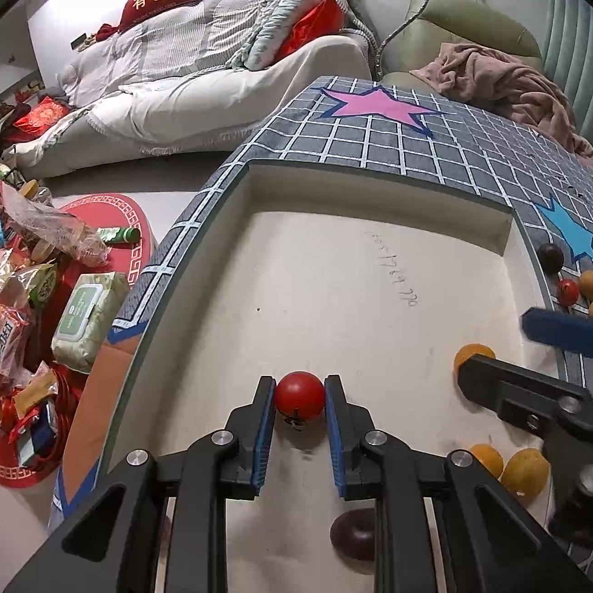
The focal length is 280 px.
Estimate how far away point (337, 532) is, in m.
0.084
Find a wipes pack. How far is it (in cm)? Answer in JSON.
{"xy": [87, 314], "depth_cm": 31.8}
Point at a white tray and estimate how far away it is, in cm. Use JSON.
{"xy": [380, 192], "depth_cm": 18.3}
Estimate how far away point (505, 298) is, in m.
0.157
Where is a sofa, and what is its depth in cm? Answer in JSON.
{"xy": [206, 91], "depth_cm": 76.8}
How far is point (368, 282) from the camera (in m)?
0.165
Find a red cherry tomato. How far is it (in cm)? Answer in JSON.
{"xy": [300, 396], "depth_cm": 10.8}
